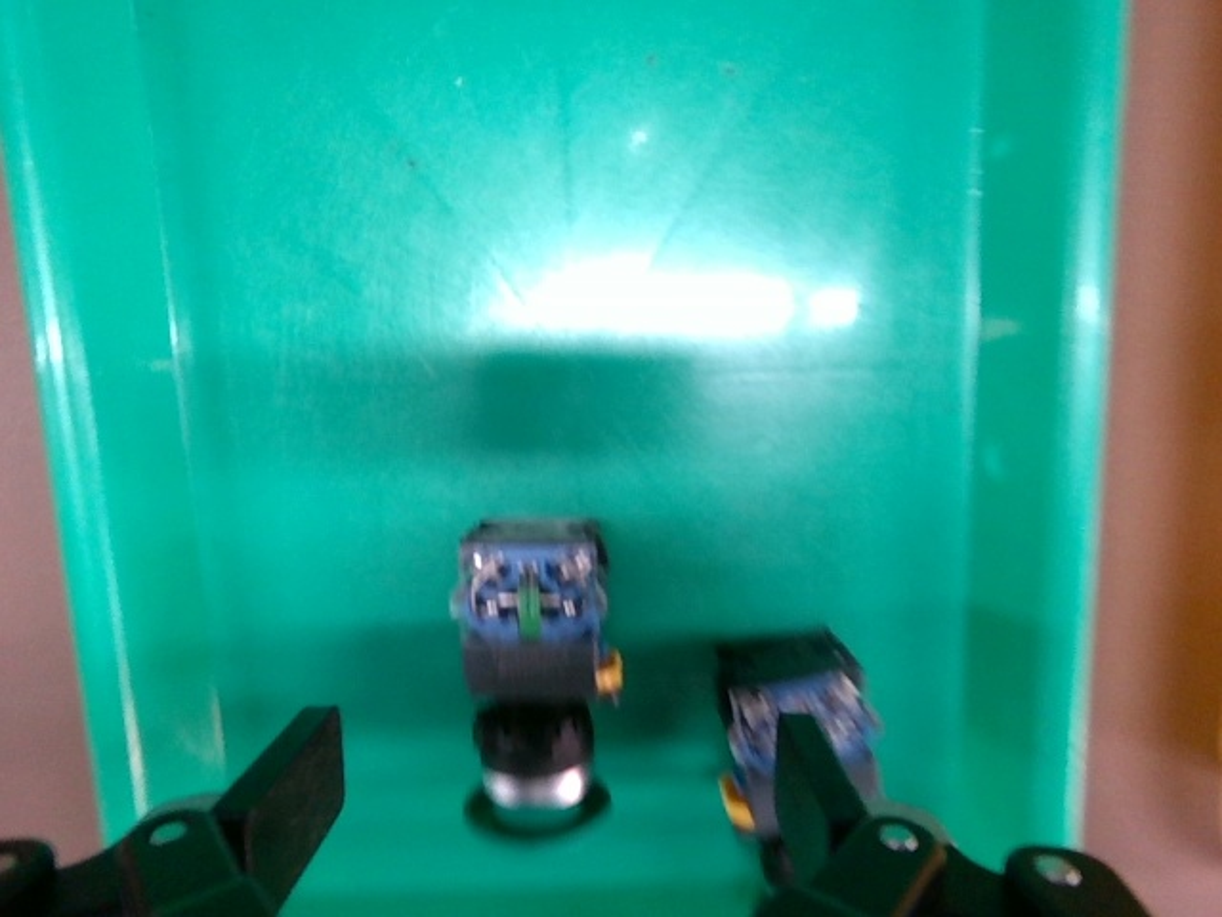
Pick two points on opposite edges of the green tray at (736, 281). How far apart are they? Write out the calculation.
True span ≈ 24.4 cm
Opposite edges: (52, 458), (1096, 458)
Span in the image = 1096 − 52 = 1044 px
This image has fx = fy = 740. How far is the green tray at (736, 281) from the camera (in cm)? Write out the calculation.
Distance = focal length × true span ÷ span in the image = 740 × 24.4 ÷ 1044 = 17.3 cm
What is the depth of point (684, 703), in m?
0.21
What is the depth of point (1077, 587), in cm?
18.1
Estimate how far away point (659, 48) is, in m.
0.18
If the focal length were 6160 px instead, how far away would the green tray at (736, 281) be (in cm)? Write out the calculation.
Distance = focal length × true span ÷ span in the image = 6160 × 24.4 ÷ 1044 = 144.0 cm
